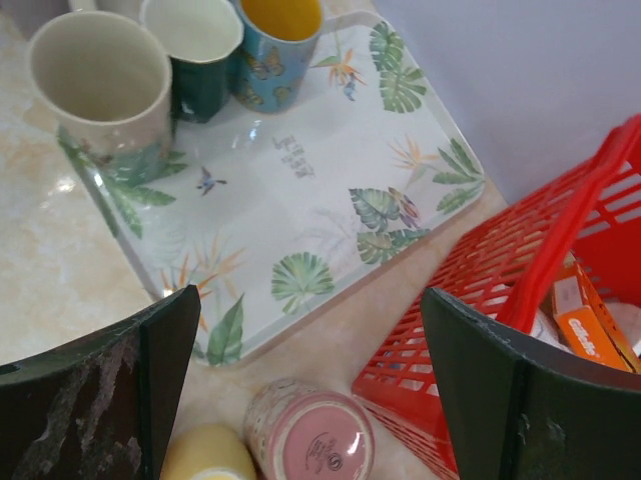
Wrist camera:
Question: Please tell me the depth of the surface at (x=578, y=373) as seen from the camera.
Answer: 7.3 cm.

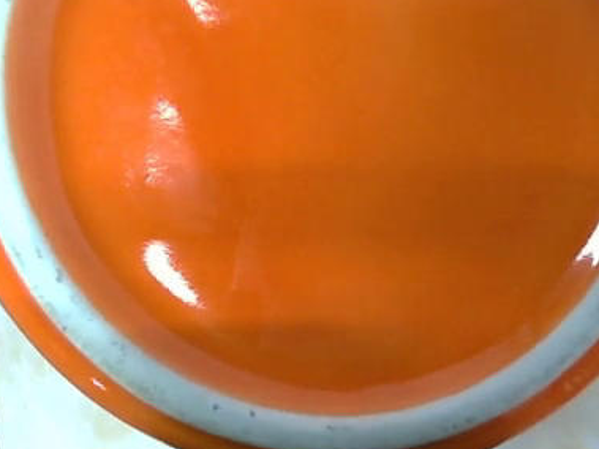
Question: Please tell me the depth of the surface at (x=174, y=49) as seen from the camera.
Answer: 8.3 cm.

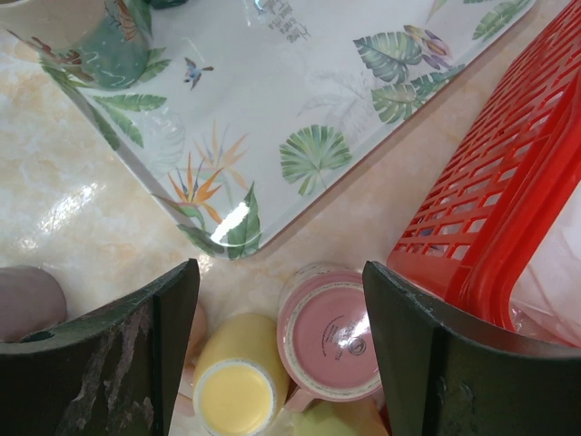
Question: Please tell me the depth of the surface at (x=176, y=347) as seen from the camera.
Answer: 11.7 cm.

